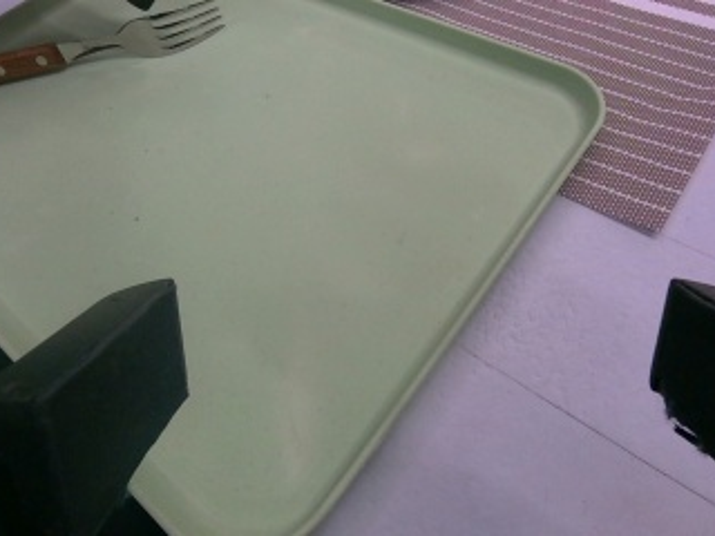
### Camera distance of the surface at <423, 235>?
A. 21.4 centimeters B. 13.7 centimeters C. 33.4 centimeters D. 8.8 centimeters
A

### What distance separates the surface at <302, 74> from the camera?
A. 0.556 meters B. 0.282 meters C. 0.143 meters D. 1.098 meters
B

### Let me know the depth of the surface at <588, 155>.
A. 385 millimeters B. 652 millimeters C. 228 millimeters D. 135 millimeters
C

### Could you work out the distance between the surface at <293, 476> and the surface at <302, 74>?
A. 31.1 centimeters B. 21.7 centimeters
B

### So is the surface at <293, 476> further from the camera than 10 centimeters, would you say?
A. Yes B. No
A

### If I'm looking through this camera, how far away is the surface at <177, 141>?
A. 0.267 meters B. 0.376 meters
A

